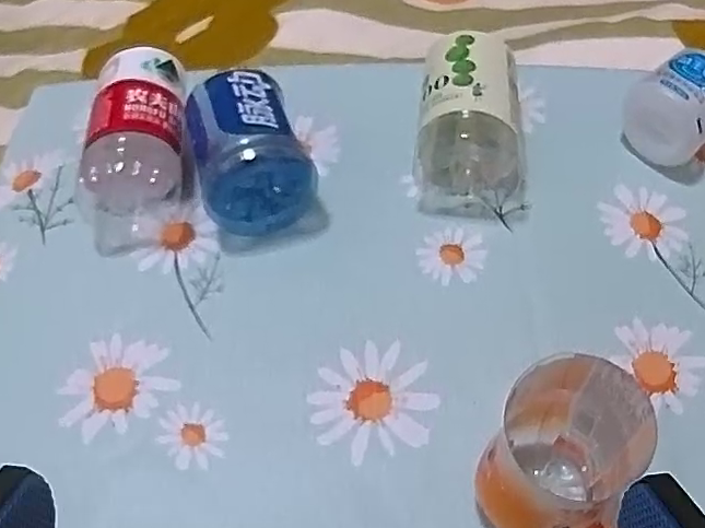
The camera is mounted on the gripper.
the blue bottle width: 0.056 meters
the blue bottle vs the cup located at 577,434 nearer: the cup
